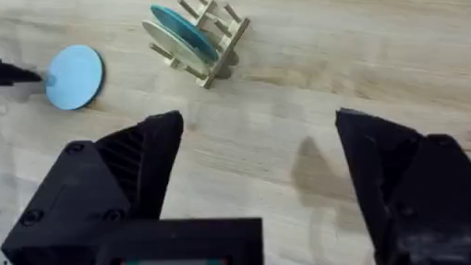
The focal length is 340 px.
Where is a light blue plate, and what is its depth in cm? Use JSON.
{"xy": [75, 76], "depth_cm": 58.5}
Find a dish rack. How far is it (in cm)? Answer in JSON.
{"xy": [226, 32], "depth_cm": 50.9}
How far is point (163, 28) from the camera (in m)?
0.42
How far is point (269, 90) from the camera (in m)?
0.49
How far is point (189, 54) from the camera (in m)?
0.44
